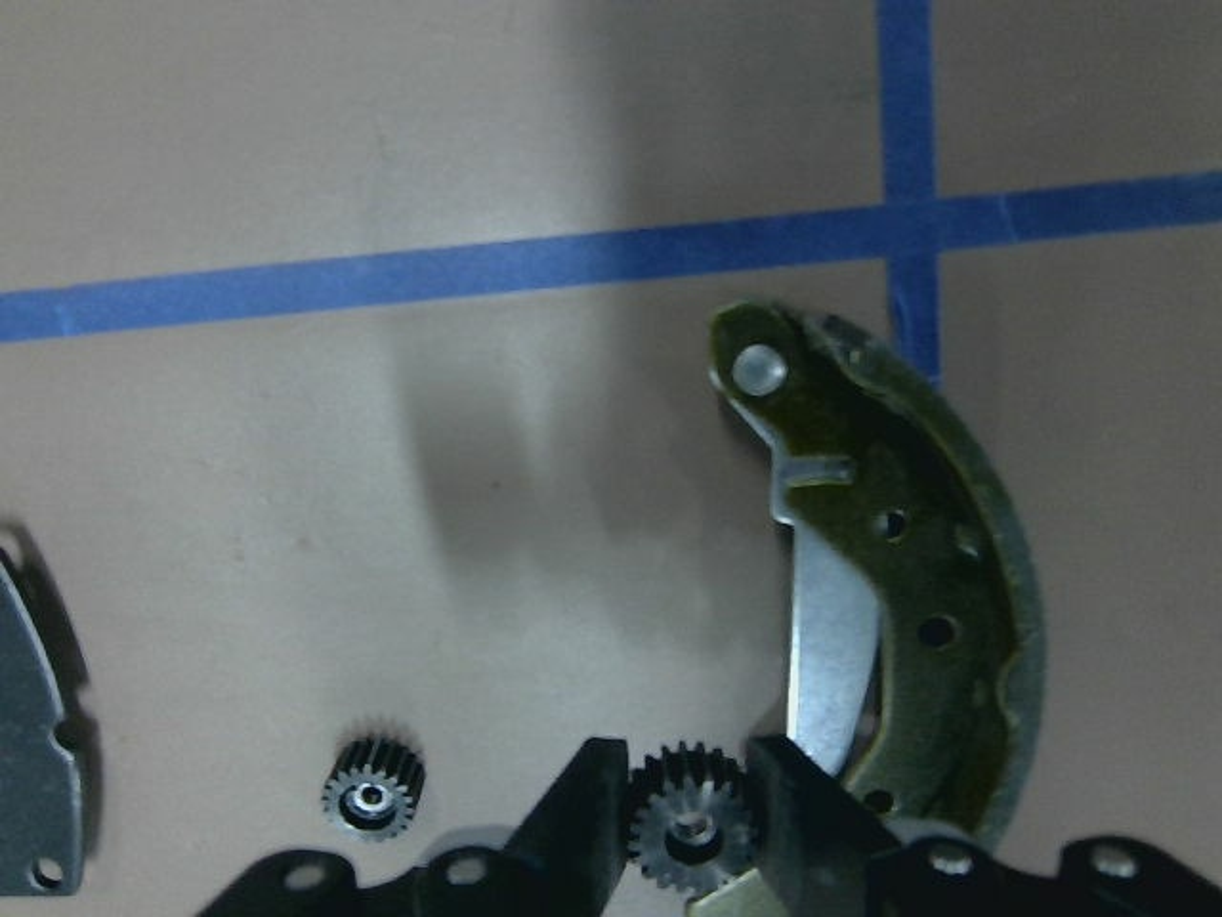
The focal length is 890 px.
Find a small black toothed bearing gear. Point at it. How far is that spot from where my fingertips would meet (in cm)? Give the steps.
Where the fingertips would meet: pixel (684, 779), depth ≈ 16.0 cm
Small black toothed bearing gear: pixel (371, 793), depth ≈ 20.7 cm
Ahead = object depth - fingertip depth = 20.7 - 16.0 = 4.7 cm
Right of the fingertips ≈ -7.0 cm
Down from the fingertips ≈ 2.0 cm
Total distance = sqrt(ahead^2 + right^2 + down^2) = sqrt(4.7^2 + (-7.0)^2 + 2.0^2) = 8.7 cm
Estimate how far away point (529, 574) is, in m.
0.20
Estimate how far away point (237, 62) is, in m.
0.17
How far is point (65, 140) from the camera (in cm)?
16.9
